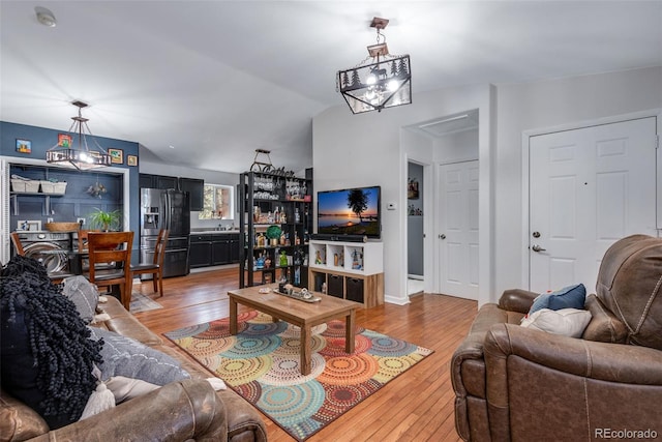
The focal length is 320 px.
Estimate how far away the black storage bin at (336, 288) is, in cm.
440.6
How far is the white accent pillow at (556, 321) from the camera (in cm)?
146.4
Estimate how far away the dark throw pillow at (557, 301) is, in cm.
175.9
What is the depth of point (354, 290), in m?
4.172
